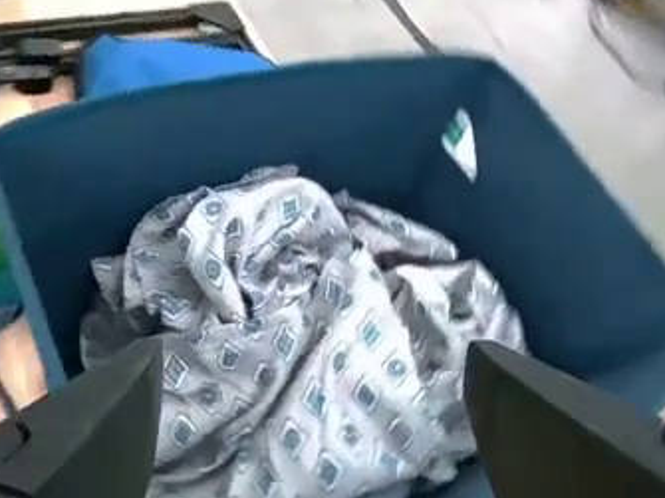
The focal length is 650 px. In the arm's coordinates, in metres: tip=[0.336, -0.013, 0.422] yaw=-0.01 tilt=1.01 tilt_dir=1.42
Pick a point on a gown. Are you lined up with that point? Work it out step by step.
Gown: pixel (294, 332)
Where the gripper would land if it went straight down: below the picture
Error right in the picture ≈ 0.069 m
Error up in the picture ≈ 0.152 m
Picture right, in the arm's axes = (cos(yaw), sin(yaw)) = (cos(-0.01), sin(-0.01)) = (1.000, -0.010)
Picture up, in the arm's axes = (-sin(yaw), cos(yaw)) = (0.010, 1.000)
Move = error right · picture right + error up · picture up = 0.069 · (1.000, -0.010) + 0.152 · (0.010, 1.000) = (0.071, 0.151) m
Target = tip + move = (0.336, -0.013) + (0.071, 0.151) = (0.407, 0.138) m
Distance to move = √(0.071² + 0.151²) = 0.167 m
Lined up (within 0.02 m)? 0.167 ≥ 0.02, so no
